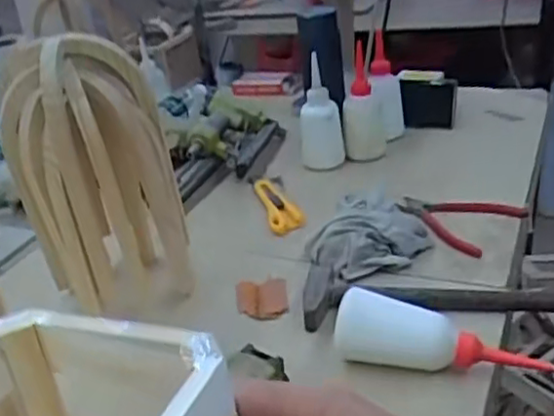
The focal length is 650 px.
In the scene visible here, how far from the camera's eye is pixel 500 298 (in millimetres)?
649

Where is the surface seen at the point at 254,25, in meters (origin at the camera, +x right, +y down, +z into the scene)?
(-0.065, -0.516, 1.856)

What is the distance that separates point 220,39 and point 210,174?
114.3 cm

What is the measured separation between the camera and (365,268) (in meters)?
0.72

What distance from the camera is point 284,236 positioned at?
818 millimetres

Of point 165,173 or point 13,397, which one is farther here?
point 165,173

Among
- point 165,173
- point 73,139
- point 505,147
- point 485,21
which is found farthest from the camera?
point 485,21

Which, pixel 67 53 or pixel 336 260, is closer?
pixel 67 53

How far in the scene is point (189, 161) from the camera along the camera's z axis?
1019mm

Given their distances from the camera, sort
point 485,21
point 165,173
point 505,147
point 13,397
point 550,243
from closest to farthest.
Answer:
1. point 13,397
2. point 165,173
3. point 505,147
4. point 485,21
5. point 550,243

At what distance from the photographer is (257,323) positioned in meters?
0.66

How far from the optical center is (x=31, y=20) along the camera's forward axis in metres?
1.32

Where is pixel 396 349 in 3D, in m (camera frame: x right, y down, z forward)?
(0.111, 0.132, 0.618)

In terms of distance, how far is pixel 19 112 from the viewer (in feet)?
2.02

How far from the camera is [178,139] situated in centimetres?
102.9

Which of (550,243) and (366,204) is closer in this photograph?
(366,204)

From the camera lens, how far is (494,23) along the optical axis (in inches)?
56.27

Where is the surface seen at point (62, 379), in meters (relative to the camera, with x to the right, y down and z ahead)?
(-0.103, 0.082, 0.309)

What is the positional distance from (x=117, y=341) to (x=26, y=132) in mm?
392

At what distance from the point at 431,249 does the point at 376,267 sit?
2.65 inches

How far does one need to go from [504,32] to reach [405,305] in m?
1.13

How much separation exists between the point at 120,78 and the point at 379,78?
1.440ft

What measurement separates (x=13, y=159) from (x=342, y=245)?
35.5 cm
